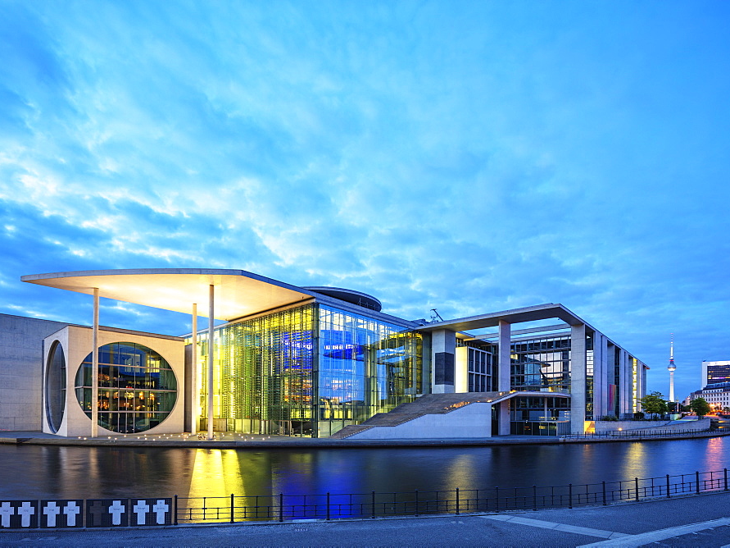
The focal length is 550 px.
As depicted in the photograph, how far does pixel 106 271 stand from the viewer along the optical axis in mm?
44750

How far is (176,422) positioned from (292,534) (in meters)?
49.9

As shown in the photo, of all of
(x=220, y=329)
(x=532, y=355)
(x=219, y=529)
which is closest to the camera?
(x=219, y=529)

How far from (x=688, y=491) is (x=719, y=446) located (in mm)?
38980

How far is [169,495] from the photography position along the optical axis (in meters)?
19.5

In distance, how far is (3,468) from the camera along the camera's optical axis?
91.2 ft

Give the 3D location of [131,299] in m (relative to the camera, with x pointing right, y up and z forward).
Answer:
(-22.77, -2.47, 54.40)

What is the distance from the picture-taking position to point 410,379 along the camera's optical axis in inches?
2454

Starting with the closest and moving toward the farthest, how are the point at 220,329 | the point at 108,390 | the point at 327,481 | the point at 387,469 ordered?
the point at 327,481
the point at 387,469
the point at 108,390
the point at 220,329

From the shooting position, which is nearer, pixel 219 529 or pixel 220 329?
pixel 219 529

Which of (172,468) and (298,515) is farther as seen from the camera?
(172,468)

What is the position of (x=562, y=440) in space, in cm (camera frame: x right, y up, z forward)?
(1861, -1574, 5145)

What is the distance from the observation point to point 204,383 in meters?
63.6

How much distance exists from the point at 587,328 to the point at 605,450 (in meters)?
21.4

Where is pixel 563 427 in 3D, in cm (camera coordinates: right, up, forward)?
(2244, -1741, 6176)

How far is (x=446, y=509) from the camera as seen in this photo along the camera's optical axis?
17981mm

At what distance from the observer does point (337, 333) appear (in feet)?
170

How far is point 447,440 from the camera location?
1865 inches

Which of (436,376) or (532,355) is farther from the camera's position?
(532,355)

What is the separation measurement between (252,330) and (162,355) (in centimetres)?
949

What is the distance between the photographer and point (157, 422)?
187 feet

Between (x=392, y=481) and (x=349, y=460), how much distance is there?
30.5 ft

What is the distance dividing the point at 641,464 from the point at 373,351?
27.9 metres
